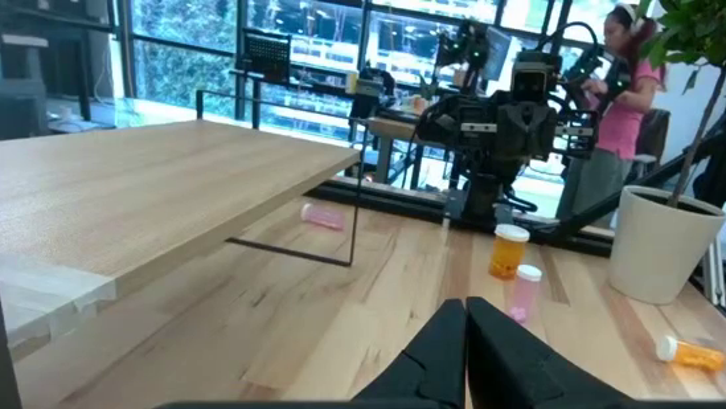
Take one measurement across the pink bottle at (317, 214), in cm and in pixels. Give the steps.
Physical span ~ 7.6 cm
Edges: (301, 210), (344, 222)
Span in pixels = sqrt((344 - 301)**2 + (222 - 210)**2) = 45 px
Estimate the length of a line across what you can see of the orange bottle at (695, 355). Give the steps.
Physical span ~ 7.0 cm
Edges: (657, 346), (725, 363)
Span in pixels = sqrt((725 - 657)**2 + (363 - 346)**2) = 70 px
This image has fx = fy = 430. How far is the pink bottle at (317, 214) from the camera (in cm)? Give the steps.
Distance = focal length * physical span / span in pixels = 430 * 7.6 / 45 = 72.6 cm
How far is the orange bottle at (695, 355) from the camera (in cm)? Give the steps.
Distance = focal length * physical span / span in pixels = 430 * 7.0 / 70 = 43.0 cm
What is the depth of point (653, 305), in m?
0.59
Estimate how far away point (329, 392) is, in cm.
33.2
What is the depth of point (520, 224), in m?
0.76
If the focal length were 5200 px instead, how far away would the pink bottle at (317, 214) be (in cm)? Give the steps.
Distance = focal length * physical span / span in pixels = 5200 * 7.6 / 45 = 878.2 cm
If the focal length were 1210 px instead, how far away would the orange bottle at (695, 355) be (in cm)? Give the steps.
Distance = focal length * physical span / span in pixels = 1210 * 7.0 / 70 = 121.0 cm
